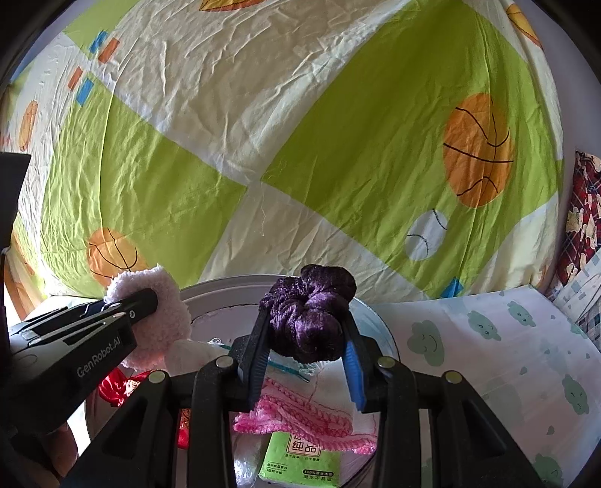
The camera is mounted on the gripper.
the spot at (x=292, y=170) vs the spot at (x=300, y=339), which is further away the spot at (x=292, y=170)
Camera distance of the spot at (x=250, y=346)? 3.5 inches
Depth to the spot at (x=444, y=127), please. 8.3 inches
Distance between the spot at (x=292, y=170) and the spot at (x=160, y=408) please 9.4 inches
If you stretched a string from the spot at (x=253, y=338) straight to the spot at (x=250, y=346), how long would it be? 0.2 inches
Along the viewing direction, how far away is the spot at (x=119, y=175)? 8.3 inches
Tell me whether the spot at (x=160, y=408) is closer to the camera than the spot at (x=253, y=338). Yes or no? yes
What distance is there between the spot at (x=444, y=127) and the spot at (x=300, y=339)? 11.3 inches
